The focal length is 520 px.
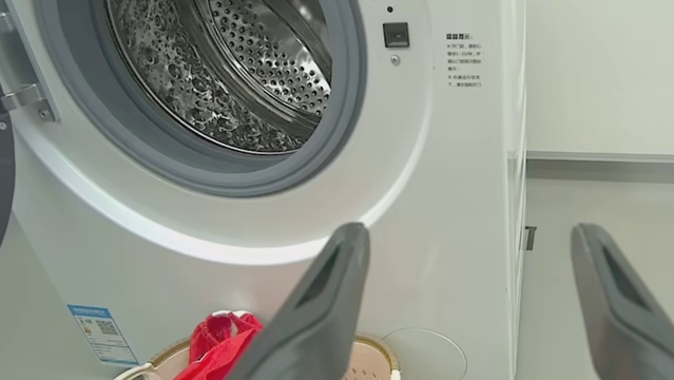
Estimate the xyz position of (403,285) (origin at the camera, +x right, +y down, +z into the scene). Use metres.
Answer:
(0.068, 0.100, 0.532)

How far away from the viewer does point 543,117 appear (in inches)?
38.96

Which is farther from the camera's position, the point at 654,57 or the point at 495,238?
the point at 654,57

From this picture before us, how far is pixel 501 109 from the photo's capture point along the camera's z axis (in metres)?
0.42

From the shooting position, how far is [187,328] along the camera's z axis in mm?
672

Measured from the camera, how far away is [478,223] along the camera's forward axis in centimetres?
47.1

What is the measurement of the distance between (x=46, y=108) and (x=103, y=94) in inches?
2.31

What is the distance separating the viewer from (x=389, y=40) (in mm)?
445

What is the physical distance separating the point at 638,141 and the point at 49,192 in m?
0.95

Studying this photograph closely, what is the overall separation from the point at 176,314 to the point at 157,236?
0.11m

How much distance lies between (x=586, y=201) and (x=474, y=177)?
2.099ft

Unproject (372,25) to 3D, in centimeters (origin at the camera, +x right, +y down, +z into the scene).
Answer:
(3.1, -13.7, 44.6)

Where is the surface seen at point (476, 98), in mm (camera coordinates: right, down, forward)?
(114, -77, 422)

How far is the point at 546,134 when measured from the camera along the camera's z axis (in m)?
1.00

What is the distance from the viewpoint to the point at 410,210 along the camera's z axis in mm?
489

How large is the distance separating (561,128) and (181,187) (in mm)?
733

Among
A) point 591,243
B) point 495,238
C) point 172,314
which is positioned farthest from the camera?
point 172,314

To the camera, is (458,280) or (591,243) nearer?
(591,243)

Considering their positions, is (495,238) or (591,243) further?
(495,238)

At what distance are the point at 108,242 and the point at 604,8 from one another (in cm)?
85.4

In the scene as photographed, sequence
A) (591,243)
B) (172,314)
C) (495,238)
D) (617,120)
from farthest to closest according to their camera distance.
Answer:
1. (617,120)
2. (172,314)
3. (495,238)
4. (591,243)

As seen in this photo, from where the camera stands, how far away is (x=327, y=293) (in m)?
0.09

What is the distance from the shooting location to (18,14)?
557mm
